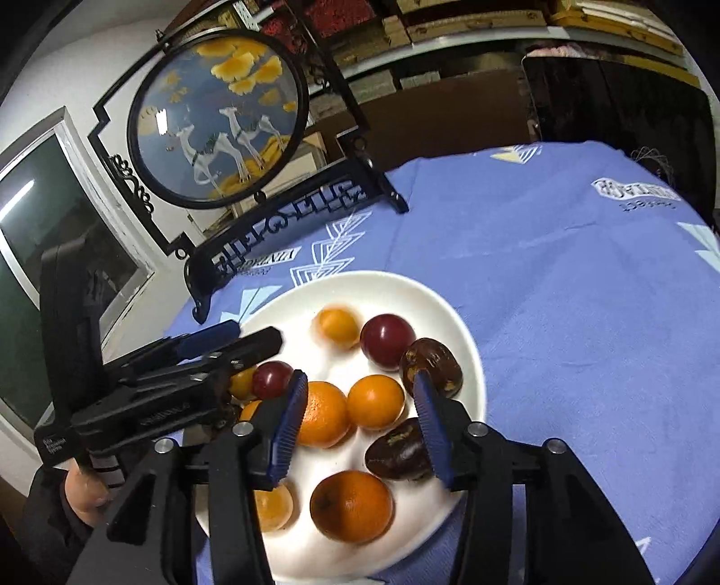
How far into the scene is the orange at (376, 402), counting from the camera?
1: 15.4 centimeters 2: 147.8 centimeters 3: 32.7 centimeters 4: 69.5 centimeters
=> 1: 15.4 centimeters
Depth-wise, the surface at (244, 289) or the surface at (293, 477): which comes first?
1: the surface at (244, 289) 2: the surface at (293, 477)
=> 2: the surface at (293, 477)
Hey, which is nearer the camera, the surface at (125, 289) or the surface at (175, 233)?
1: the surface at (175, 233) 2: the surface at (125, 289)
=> 2: the surface at (125, 289)
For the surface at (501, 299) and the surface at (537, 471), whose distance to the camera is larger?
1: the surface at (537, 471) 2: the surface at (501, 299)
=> 2: the surface at (501, 299)
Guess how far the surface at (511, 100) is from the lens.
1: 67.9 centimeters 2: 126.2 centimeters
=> 1: 67.9 centimeters
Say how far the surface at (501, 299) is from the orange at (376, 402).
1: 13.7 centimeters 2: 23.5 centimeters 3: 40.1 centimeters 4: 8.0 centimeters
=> 1: 13.7 centimeters
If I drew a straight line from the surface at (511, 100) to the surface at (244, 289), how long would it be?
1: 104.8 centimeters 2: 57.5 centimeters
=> 1: 104.8 centimeters
